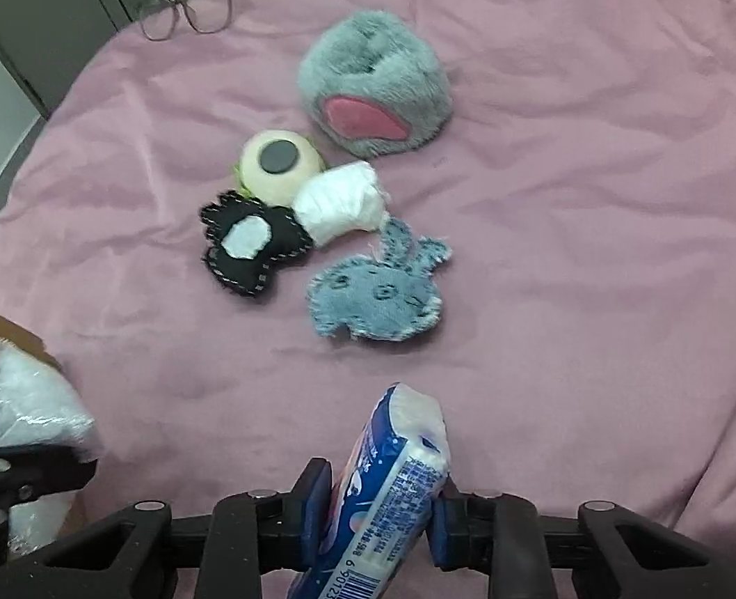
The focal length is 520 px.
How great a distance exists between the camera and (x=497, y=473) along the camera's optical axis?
0.19 meters

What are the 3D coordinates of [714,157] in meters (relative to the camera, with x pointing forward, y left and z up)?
(0.250, -0.203, 0.089)

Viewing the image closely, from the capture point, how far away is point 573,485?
182 millimetres

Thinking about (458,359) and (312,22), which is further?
(312,22)

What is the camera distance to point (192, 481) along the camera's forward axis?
0.754 feet

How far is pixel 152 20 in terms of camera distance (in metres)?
0.48

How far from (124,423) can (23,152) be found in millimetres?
1489

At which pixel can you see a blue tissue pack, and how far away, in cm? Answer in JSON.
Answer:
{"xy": [387, 514], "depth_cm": 10.1}

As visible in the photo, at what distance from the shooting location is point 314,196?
0.879 ft

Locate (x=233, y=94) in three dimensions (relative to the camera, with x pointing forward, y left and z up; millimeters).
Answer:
(380, 106, 163)

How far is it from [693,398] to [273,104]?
1.075ft

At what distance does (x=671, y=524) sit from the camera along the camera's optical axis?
0.16 m

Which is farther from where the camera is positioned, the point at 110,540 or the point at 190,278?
the point at 190,278

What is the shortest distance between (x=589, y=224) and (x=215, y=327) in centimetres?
20.2

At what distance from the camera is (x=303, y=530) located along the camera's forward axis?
9.4cm

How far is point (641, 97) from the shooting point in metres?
0.28

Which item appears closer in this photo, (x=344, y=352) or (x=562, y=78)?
(x=344, y=352)

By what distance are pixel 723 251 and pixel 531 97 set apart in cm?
15.4
